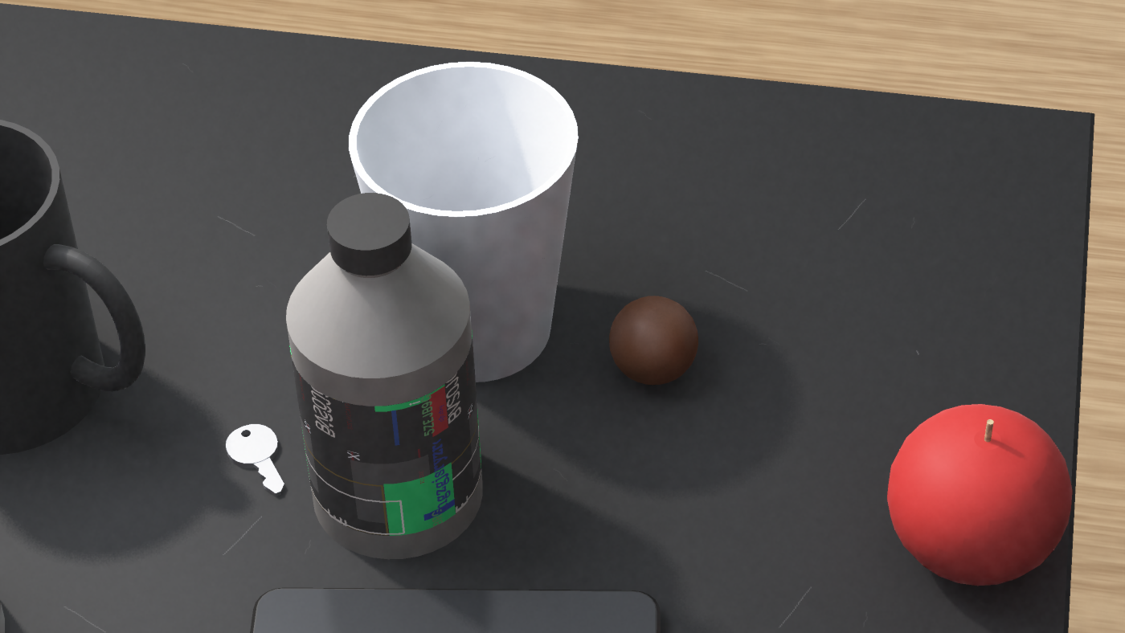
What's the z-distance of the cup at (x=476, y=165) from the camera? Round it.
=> 1.06 m
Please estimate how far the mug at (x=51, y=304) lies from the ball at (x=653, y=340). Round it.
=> 0.24 m
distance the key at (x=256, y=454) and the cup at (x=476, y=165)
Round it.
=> 0.15 m
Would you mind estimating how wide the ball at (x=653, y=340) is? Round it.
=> 0.04 m
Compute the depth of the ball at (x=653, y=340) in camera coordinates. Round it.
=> 1.03 m
